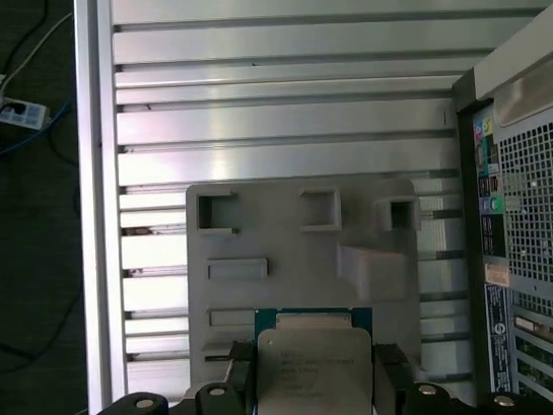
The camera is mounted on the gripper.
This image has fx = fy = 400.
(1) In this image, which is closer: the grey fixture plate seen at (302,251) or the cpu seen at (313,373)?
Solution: cpu
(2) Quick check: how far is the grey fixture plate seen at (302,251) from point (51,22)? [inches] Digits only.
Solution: 50.2
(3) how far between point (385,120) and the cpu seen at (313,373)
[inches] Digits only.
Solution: 11.8
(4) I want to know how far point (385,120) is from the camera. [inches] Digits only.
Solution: 15.3
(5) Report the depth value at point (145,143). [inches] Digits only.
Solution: 15.4
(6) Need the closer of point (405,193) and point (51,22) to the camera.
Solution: point (405,193)
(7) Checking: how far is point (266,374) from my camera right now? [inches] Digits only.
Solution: 5.6
